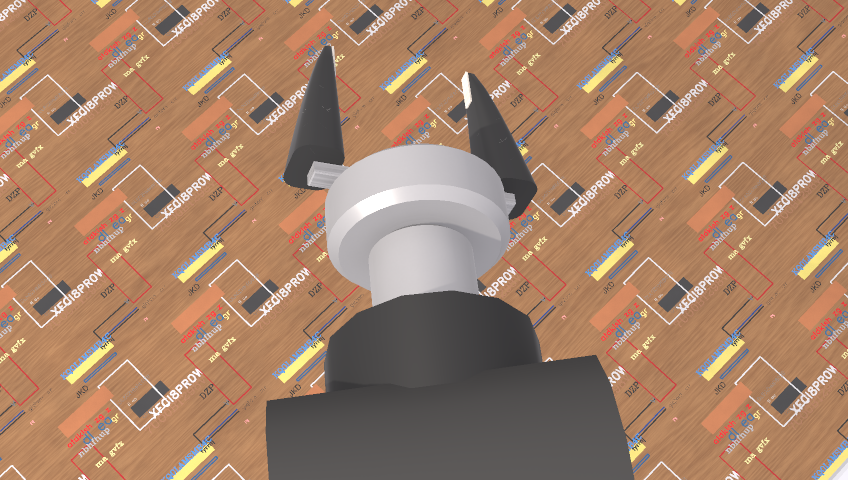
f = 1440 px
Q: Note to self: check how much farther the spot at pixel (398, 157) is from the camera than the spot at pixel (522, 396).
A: 0.08 m.
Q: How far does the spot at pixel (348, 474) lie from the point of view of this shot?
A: 0.45 m.
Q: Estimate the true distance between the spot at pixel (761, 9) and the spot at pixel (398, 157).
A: 1.26 m.
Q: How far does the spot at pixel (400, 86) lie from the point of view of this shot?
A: 1.68 m.
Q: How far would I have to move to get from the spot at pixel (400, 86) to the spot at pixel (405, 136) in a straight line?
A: 0.06 m.
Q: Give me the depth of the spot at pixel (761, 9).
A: 1.71 m.
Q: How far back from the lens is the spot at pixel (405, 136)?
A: 1.65 m.
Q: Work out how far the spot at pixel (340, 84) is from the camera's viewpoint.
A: 1.68 m.
